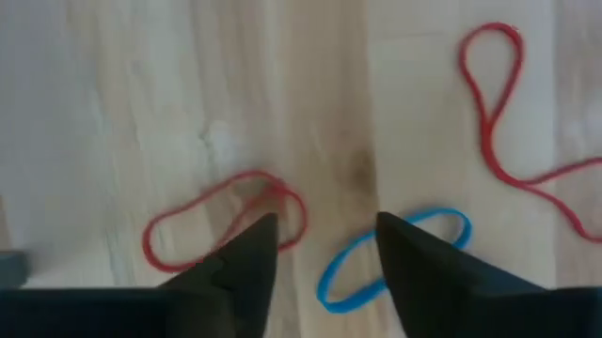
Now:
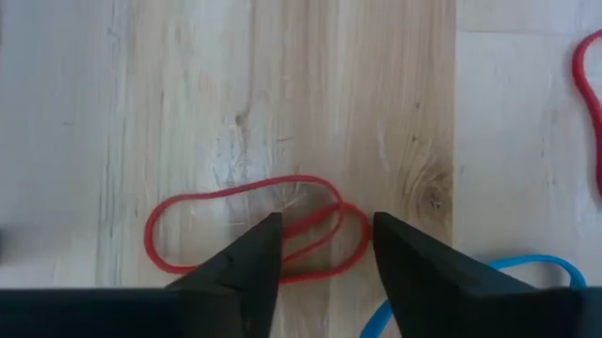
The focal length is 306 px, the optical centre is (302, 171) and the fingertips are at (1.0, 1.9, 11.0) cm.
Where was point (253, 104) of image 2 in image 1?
[211, 123]
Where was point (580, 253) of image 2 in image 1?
[472, 202]
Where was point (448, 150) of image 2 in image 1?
[369, 138]
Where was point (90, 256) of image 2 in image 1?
[104, 260]
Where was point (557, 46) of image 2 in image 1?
[447, 43]
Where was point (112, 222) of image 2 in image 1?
[116, 229]
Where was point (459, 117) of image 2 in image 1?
[375, 114]
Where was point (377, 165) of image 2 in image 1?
[315, 156]
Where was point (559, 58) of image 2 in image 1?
[449, 54]
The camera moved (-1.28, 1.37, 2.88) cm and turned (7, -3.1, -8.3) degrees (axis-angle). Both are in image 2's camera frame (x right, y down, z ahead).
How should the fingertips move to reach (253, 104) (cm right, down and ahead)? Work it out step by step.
In image 1: (211, 123)
Lens distortion: small
Without the rotation = (211, 123) rotated by (-7, 3.1, 8.3) degrees = (235, 150)
Disparity in y = 150 - 104 = 46 px
Pixels from centre = 150 - 171 = -21 px
Depth = (focal length × move down - pixels from centre × move ahead) / disparity = (306 × 1.37 - (-21) × 2.88) / 46 = (419.22 - (-60.48)) / 46 = 479.7 / 46 = 10.4 cm
Right of the camera = (x - centre x) × depth / focal length = (253 - 302) × 10.4 / 306 = -1.7 cm
Down from the camera = (y - centre y) × depth / focal length = (104 - 171) × 10.4 / 306 = -2.3 cm
From the fingertips = (right, down, depth) - fingertips = (-1.7, -2.3, 10.4) - (1.0, 1.9, 11.0) = (-2.7, -4.2, -0.6) cm
Between the fingers? no
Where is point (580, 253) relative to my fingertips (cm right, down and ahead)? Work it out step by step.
In image 1: (472, 202)
Lens distortion: small
Without the rotation = (472, 202) rotated by (-7, 3.1, 8.3) degrees = (490, 269)
Disparity in x = 490 - 580 = -90 px
Pixels from centre = 490 - 302 = 188 px
Depth = (focal length × move right - pixels from centre × move ahead) / disparity = (306 × (-1.28) - 188 × 2.88) / (-90) = (-391.68 - 541.44) / (-90) = -933.12 / (-90) = 10.4 cm
Right of the camera ≈ 9.6 cm
Down from the camera ≈ 2.8 cm
From the fingertips = (right, down, depth) - fingertips = (9.6, 2.8, 10.4) - (1.0, 1.9, 11.0) = (8.6, 0.9, -0.6) cm
Between the fingers? no
